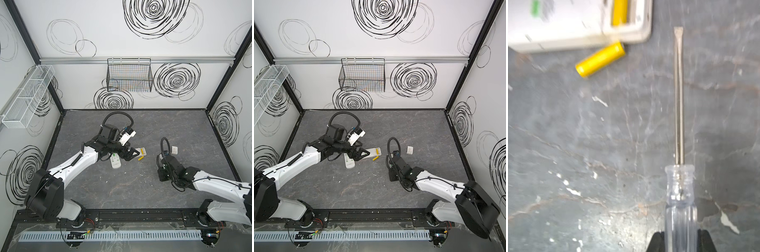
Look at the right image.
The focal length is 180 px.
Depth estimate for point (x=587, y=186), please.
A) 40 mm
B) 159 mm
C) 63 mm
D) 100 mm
B
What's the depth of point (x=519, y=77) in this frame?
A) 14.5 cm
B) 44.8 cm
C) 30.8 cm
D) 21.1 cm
D
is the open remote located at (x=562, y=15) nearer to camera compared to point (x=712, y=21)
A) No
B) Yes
A
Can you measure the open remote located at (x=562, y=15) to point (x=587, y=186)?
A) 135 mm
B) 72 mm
A
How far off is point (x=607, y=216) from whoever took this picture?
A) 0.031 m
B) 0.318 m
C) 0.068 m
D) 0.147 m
D
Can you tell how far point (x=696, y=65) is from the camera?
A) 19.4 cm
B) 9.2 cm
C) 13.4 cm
C
